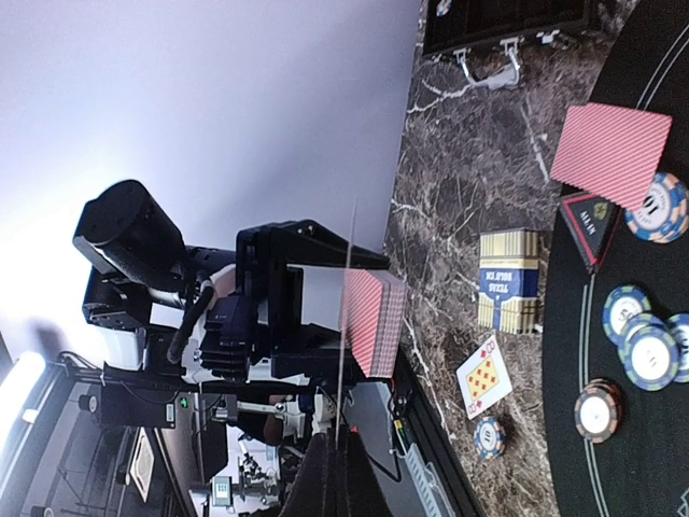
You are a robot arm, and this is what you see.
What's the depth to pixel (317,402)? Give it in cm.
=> Approximately 95.2cm.
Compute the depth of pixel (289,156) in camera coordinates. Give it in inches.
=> About 24.8in.
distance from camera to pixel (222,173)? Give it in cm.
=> 61.9cm.
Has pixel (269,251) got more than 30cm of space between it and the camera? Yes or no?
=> no
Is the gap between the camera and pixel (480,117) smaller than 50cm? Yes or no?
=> yes
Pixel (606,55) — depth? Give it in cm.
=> Pixel (606,55) sits about 19.2cm away.
